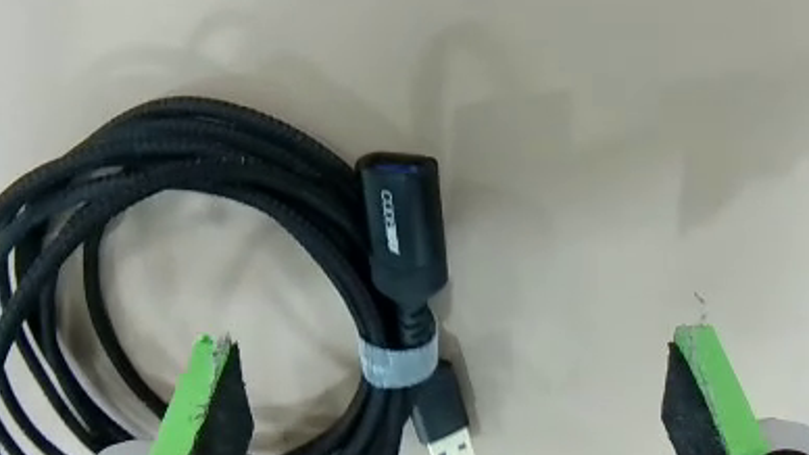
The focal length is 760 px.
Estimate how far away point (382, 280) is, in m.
0.16
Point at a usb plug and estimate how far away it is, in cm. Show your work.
Position in the image: (443, 424)
Edge pixels: (413, 424), (465, 410)
Span in the image = √((465 - 413)² + (424 - 410)²) = 54 px
True span ≈ 1.4 cm
Depth = focal length × true span / span in the image = 760 × 1.4 / 54 = 19.7 cm
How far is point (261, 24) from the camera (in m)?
0.17
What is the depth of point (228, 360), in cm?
13.1
